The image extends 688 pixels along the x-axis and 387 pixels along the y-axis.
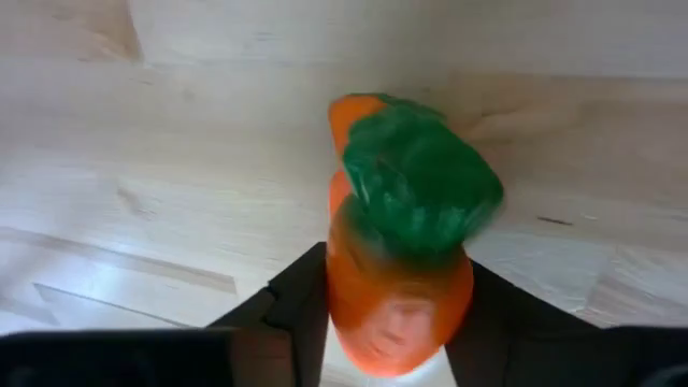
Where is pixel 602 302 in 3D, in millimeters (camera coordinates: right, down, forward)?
(83, 34, 112)

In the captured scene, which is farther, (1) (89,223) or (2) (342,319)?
(1) (89,223)

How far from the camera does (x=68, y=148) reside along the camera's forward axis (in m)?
0.163

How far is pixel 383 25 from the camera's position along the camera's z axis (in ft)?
0.315

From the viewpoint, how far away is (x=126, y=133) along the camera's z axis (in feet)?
0.482

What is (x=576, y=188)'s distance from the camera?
10.0 cm

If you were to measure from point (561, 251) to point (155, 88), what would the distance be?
15.3 centimetres

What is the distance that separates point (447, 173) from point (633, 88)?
5.5 centimetres

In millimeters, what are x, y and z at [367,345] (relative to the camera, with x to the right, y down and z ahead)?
(5, 37, 86)

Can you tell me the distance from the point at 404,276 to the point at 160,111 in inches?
4.55

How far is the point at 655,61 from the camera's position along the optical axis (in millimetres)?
81

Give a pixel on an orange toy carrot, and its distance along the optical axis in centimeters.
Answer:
(400, 281), 7.5 centimeters

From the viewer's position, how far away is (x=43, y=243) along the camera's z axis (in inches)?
8.16

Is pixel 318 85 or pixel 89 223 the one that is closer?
pixel 318 85

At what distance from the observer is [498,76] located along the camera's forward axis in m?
0.092

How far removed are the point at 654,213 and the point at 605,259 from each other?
0.061 ft

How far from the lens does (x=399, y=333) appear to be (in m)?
0.081

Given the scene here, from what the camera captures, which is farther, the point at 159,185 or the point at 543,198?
the point at 159,185
